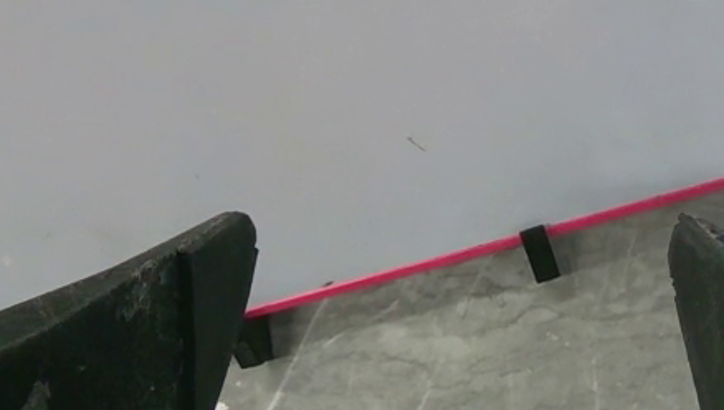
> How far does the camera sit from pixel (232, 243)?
The camera is 15.2 cm from pixel (232, 243).
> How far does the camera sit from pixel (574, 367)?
The camera is 35.8 cm from pixel (574, 367).
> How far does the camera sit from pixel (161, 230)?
The camera is 36.9 cm from pixel (161, 230).
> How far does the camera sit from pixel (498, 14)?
The camera is 30.8 cm from pixel (498, 14).
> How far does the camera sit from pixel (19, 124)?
The camera is 34.3 cm from pixel (19, 124).
